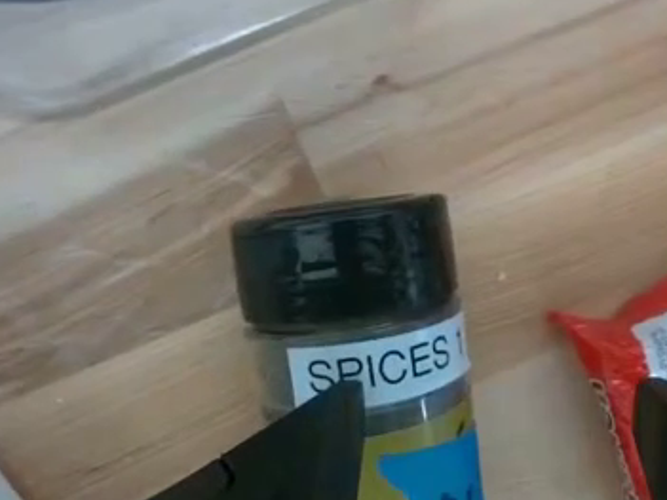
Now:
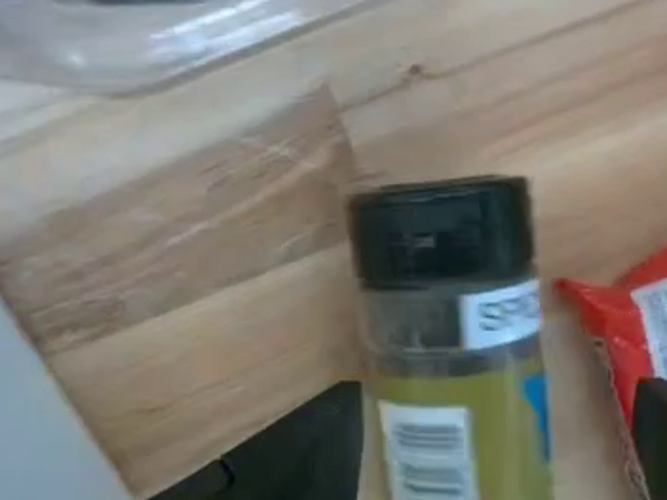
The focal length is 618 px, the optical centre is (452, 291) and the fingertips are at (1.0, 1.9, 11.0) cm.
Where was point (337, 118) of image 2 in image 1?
[293, 138]
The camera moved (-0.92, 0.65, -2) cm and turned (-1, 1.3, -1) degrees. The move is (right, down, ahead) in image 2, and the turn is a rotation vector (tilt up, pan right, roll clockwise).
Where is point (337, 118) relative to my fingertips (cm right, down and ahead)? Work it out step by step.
Same point in image 1: (293, 138)
Lens distortion: small
Without the rotation = (293, 138) rotated by (1, -1.3, 1) degrees = (280, 123)
Parallax in x = 280 - 337 = -57 px
Pixels from centre = 280 - 452 = -172 px
Depth = (focal length · move right - pixels from centre · move ahead) / parallax = (618 · (-0.92) - (-172) · (-2)) / (-57) = (-568.56 - 344) / (-57) = -912.56 / (-57) = 16.0 cm
Right of the camera = (x - centre x) · depth / focal length = (337 - 452) · 16.0 / 618 = -3.0 cm
Down from the camera = (y - centre y) · depth / focal length = (118 - 291) · 16.0 / 618 = -4.5 cm
Offset = (right, down, depth) - fingertips = (-3.0, -4.5, 16.0) - (1.0, 1.9, 11.0) = (-4.0, -6.4, 5.0) cm
Is that point where the fingertips would close? no
